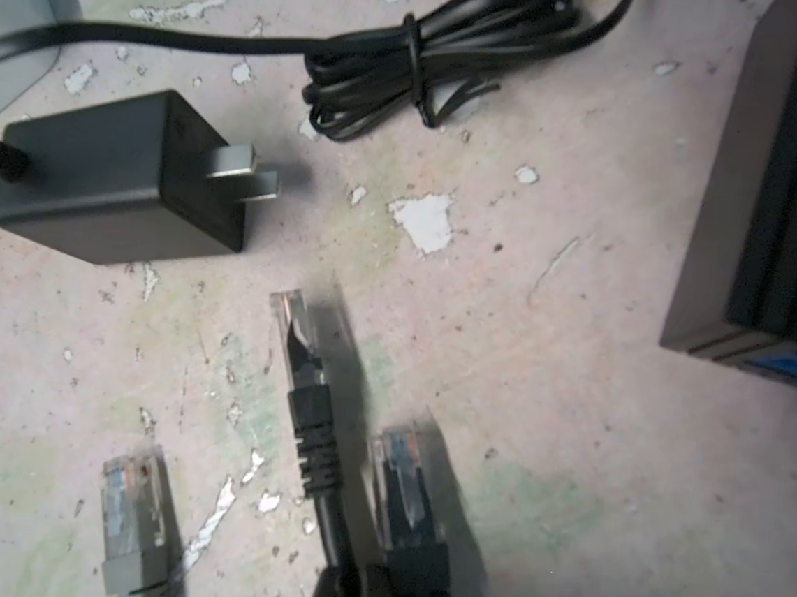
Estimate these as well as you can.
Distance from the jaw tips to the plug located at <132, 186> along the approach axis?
Approximately 41 millimeters.
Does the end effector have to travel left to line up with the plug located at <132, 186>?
Yep
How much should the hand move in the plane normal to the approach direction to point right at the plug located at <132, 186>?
Left: 44 millimeters and up: 66 millimeters.
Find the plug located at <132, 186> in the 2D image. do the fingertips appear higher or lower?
Lower.
